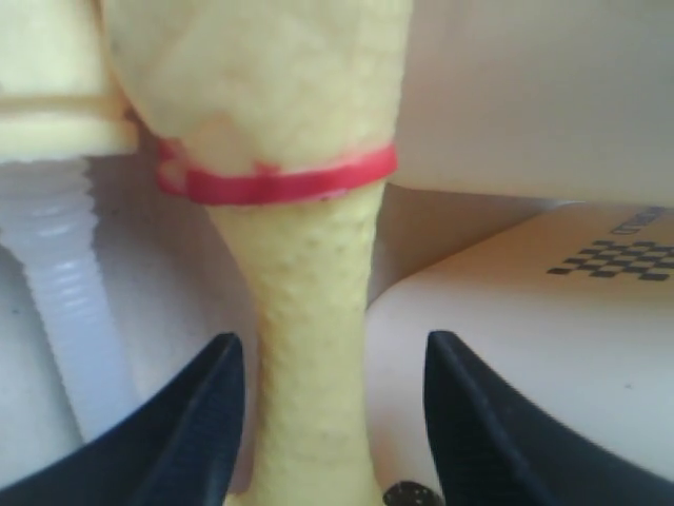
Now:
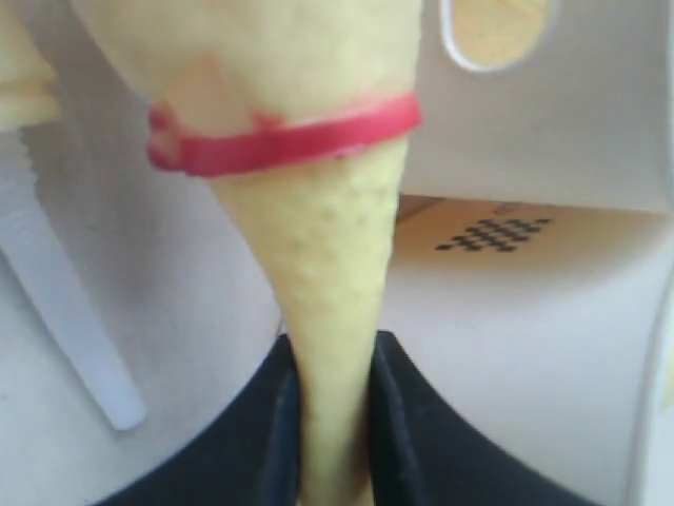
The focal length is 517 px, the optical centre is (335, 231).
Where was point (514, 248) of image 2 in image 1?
[663, 276]
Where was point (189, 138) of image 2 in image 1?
moved
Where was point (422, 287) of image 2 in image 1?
[539, 319]
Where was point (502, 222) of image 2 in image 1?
[630, 245]
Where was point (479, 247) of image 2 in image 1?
[611, 273]
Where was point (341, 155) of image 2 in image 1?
moved
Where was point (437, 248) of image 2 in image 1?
[550, 271]
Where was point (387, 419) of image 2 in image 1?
on the gripper
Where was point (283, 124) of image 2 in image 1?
moved
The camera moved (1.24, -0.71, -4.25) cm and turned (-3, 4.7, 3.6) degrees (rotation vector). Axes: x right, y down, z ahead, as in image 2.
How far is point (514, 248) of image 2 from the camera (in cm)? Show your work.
In image 1: (663, 276)
Lens distortion: small
Without the rotation = (663, 276) rotated by (3, -4.7, -3.6) degrees = (607, 229)
Disparity in x = 607 - 514 = 93 px
Pixels from centre = 607 - 335 = 272 px
Depth = (focal length * move right - pixels from centre * move ahead) / disparity = (517 * 1.24 - 272 * (-4.25)) / 93 = (641.08 - (-1156)) / 93 = 1797.08 / 93 = 19.3 cm
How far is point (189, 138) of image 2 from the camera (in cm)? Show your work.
In image 1: it moved, so can't triangulate
Depth by eye ~ 7.8 cm
